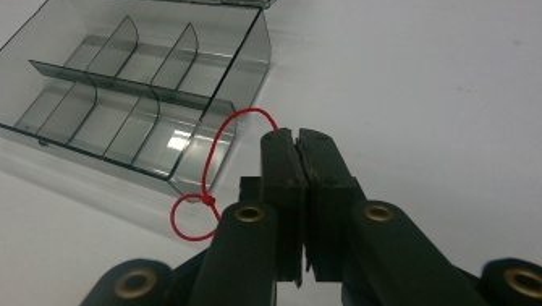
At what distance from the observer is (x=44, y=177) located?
0.237m

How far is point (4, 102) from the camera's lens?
25.2 centimetres

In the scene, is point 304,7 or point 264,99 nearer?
point 264,99

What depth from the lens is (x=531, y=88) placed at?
0.202 meters

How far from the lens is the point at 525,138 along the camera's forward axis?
0.188 m

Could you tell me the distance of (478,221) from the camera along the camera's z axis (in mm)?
173

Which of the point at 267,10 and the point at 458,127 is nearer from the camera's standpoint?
the point at 458,127

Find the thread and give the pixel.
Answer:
[215,138]

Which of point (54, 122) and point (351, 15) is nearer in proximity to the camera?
point (54, 122)

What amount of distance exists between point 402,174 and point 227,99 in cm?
10.5

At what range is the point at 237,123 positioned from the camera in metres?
0.224

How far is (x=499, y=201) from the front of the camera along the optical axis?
0.577ft

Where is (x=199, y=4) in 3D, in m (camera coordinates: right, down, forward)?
(-0.048, -0.099, 0.229)

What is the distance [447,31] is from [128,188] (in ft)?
0.763

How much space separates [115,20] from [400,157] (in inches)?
9.74

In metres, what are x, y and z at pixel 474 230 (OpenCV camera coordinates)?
(0.098, 0.037, 0.171)

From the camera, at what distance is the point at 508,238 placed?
0.167m

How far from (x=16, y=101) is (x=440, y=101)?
0.300 meters
